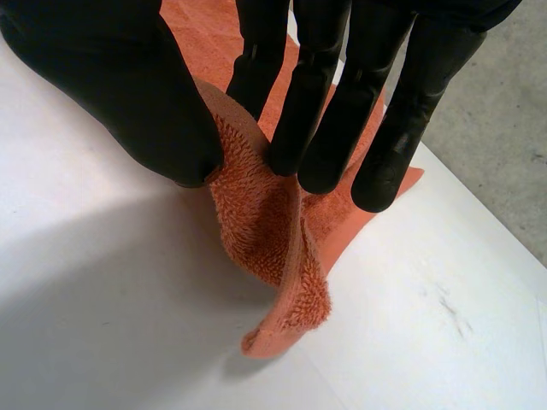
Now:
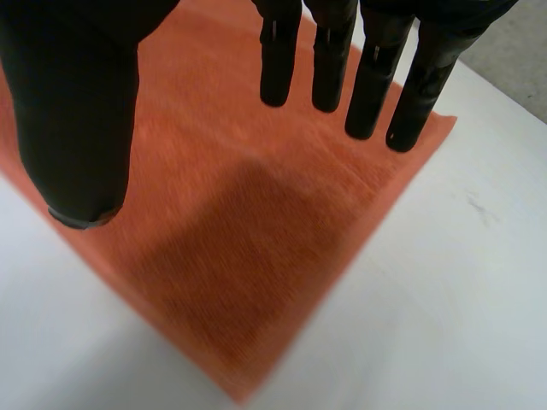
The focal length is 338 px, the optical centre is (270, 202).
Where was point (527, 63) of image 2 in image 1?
[480, 154]
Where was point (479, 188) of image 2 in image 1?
[449, 284]
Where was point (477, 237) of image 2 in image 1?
[453, 352]
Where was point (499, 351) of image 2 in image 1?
out of view
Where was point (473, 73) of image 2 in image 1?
[430, 154]
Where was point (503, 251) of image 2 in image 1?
[481, 371]
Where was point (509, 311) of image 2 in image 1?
out of view
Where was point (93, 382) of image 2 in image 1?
out of view
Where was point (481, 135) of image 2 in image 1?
[444, 220]
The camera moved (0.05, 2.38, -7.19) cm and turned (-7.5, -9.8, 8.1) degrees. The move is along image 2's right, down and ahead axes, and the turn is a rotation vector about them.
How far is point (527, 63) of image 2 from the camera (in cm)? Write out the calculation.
Match in image 1: (480, 154)
Lens distortion: small
Corrected for the turn = (480, 154) rotated by (7.5, 9.8, -8.1) degrees = (566, 58)
Shift in x = 566 - 527 = 39 px
Pixels from centre = 566 - 270 = 296 px
Depth = (focal length * move right - pixels from centre * move ahead) / shift = (338 * 0.05 - 296 * (-7.19)) / 39 = (16.9 - (-2128.24)) / 39 = 2145.14 / 39 = 55.0 cm
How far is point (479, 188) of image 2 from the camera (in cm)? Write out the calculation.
Match in image 1: (449, 284)
Lens distortion: small
Corrected for the turn = (449, 284) rotated by (7.5, 9.8, -8.1) degrees = (535, 213)
Shift in x = 535 - 479 = 56 px
Pixels from centre = 535 - 270 = 265 px
Depth = (focal length * move right - pixels from centre * move ahead) / shift = (338 * 0.05 - 265 * (-7.19)) / 56 = (16.9 - (-1905.35)) / 56 = 1922.25 / 56 = 34.3 cm
